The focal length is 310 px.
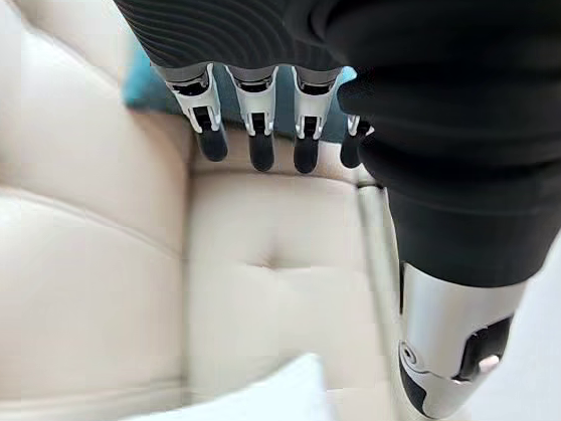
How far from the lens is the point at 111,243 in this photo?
0.42 meters

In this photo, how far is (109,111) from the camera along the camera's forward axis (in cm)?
46.4

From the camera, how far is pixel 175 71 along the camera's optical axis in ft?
0.37

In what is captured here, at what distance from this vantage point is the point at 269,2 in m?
0.07

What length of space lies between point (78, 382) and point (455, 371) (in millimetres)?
414

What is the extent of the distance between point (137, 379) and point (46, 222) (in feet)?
0.79

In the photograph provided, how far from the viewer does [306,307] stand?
1.872ft

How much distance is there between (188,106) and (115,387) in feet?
1.31

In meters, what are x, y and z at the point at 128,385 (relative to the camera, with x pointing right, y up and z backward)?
(-0.203, -0.234, -0.410)

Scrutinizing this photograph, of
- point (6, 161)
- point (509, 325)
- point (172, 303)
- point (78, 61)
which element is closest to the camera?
point (509, 325)

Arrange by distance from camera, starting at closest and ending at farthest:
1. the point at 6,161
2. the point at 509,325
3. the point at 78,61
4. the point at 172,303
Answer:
the point at 509,325, the point at 6,161, the point at 78,61, the point at 172,303

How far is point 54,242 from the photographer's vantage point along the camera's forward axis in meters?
0.36

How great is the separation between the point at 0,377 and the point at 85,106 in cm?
32.8

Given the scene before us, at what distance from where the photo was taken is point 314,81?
0.16 metres

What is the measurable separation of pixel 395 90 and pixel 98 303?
1.438ft

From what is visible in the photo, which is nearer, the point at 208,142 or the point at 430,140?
the point at 430,140

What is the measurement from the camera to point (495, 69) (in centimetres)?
4.5

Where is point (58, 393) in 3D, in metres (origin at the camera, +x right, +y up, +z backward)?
(-0.235, -0.194, -0.325)

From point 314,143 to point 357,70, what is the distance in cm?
15.9

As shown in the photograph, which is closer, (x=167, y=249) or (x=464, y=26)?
(x=464, y=26)

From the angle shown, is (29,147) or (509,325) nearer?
(509,325)

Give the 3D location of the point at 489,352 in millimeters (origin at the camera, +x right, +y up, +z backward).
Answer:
(50, -34, -73)

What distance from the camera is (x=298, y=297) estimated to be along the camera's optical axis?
22.64 inches
